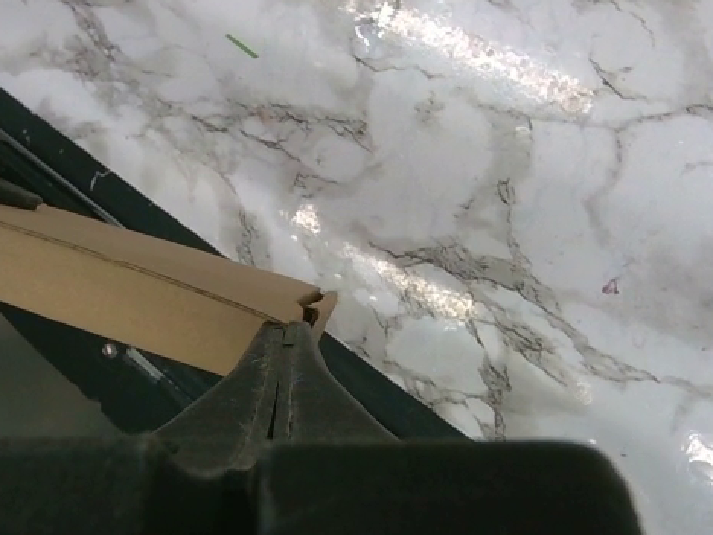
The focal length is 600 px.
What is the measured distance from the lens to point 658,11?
0.922 feet

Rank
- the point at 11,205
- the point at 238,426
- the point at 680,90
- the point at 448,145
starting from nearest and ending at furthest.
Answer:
1. the point at 238,426
2. the point at 11,205
3. the point at 680,90
4. the point at 448,145

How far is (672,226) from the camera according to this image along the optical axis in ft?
0.94

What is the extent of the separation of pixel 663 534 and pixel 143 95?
0.40 meters

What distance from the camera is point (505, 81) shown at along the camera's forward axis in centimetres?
31.0

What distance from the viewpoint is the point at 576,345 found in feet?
1.01

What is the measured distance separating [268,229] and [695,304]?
0.759 feet

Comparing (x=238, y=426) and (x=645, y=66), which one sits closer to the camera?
(x=238, y=426)

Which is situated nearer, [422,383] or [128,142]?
[422,383]

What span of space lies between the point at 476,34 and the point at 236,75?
151mm

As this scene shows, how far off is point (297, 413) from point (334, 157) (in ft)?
0.91

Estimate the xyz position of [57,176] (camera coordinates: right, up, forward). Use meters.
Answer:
(-0.233, 0.071, 0.447)

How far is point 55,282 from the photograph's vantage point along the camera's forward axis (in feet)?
0.54

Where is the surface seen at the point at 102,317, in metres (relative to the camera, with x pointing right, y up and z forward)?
(-0.072, -0.014, 0.164)

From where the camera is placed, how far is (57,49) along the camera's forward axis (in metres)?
0.44

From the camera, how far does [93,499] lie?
3.2 cm

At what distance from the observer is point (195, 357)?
163 mm

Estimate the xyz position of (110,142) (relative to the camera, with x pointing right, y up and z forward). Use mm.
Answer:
(-179, 91, 421)

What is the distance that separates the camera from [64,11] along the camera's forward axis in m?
0.43

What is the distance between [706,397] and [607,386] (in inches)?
1.63

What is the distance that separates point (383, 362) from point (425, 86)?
0.512 feet

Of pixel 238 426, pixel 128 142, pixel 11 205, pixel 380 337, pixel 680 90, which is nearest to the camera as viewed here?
pixel 238 426

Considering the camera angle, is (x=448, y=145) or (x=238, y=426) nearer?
(x=238, y=426)
